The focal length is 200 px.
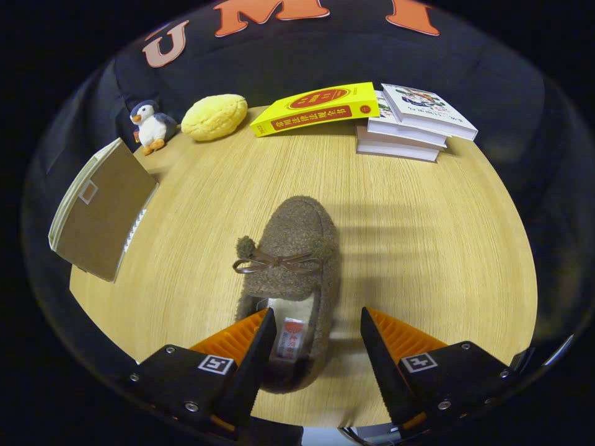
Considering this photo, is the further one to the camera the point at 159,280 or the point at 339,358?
the point at 159,280

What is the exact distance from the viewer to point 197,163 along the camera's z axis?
1.307ft

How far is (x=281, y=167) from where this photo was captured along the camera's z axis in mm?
337

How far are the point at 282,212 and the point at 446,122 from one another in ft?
1.060

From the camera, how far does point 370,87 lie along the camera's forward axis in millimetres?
312

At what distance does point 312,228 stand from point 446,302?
185mm

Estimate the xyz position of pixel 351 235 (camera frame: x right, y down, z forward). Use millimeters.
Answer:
(66, 18, 243)

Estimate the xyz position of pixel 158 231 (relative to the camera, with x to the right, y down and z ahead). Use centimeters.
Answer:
(-25.5, 1.5, 30.8)

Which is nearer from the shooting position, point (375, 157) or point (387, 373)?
point (387, 373)

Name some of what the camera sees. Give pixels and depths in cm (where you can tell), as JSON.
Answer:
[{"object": "yellow plush", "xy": [215, 116], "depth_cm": 37.2}, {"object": "brown flat box", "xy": [102, 217]}, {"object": "wooden table", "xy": [424, 248], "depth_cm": 21.5}, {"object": "fuzzy brown slipper", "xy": [294, 272], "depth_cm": 15.9}, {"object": "yellow book", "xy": [316, 107], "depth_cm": 31.3}, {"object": "penguin toy", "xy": [150, 127]}]

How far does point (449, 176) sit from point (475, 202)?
0.070 metres

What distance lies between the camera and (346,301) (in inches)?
7.82

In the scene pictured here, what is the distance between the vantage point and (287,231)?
7.52 inches

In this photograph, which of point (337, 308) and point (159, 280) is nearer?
point (337, 308)

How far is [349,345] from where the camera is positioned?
0.556 ft

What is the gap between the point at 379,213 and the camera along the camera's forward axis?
0.256 meters

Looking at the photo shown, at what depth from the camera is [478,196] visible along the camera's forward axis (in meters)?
0.244
